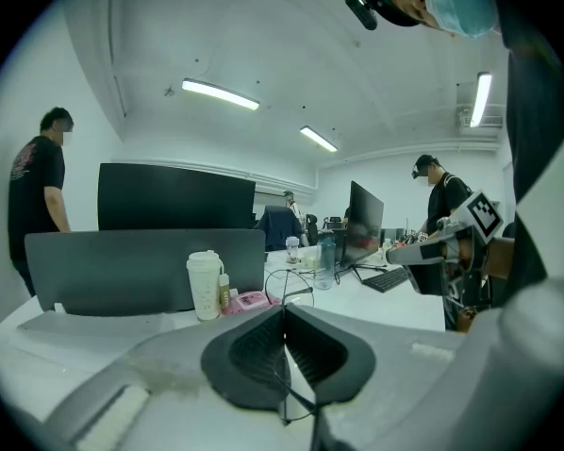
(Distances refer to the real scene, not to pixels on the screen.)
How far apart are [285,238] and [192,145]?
2.71m

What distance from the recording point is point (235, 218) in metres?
0.59

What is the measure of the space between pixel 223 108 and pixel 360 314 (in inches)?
140.19

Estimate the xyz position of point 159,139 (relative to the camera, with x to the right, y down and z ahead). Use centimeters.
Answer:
(-234.4, -171.3, 199.7)

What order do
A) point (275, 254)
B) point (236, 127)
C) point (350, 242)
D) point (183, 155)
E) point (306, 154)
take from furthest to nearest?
point (306, 154)
point (236, 127)
point (183, 155)
point (275, 254)
point (350, 242)

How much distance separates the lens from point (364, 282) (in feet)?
1.97

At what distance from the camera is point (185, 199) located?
44.9 centimetres

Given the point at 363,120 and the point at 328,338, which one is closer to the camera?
the point at 328,338

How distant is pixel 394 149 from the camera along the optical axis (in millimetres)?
2438

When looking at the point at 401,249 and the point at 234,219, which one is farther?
the point at 234,219

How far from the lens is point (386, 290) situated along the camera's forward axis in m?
0.51

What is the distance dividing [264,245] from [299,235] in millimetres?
1003

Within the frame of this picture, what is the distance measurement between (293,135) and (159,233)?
3756 millimetres

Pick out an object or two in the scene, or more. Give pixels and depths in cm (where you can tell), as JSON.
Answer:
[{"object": "glasses", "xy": [288, 291]}, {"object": "cup", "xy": [204, 284], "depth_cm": 30.1}]

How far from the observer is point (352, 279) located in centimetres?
66.6

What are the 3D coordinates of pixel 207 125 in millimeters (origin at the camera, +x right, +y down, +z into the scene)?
(-1565, -2181, 2492)

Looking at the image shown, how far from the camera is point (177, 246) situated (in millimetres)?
327

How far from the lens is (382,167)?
2776mm
